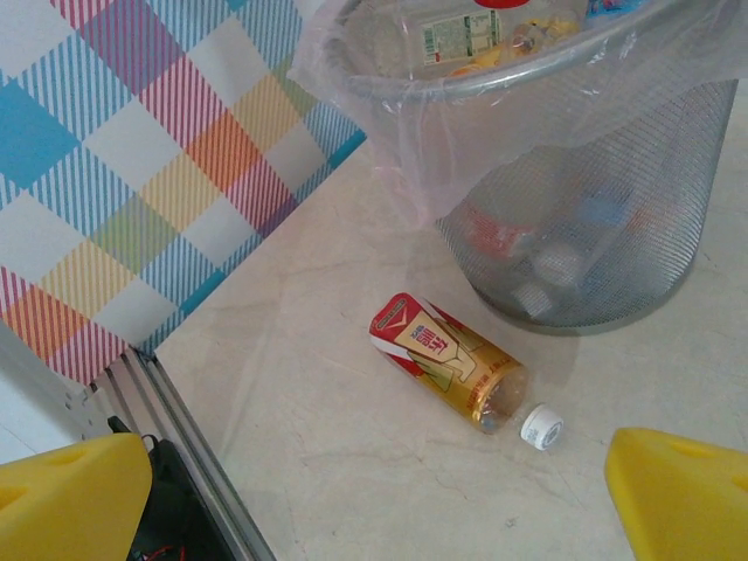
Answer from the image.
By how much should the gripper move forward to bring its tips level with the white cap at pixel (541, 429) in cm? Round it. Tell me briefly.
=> It's 18 cm.
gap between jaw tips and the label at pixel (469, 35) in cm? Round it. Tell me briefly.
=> About 34 cm.
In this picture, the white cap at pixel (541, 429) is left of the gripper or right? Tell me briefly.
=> Right for the white cap at pixel (541, 429).
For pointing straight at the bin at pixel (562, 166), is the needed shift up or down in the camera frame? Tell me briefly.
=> Go up.
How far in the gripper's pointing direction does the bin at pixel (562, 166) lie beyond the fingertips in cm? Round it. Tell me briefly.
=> Close to 19 cm.
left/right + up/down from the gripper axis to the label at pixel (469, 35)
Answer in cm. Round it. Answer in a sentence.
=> Move the gripper 7 cm to the right and 9 cm up.
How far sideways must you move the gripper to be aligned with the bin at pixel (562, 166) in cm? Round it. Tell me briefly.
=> About 10 cm to the right.
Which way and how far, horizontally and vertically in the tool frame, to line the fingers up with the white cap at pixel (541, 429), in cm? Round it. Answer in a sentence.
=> The gripper should go 12 cm to the right and 17 cm down.
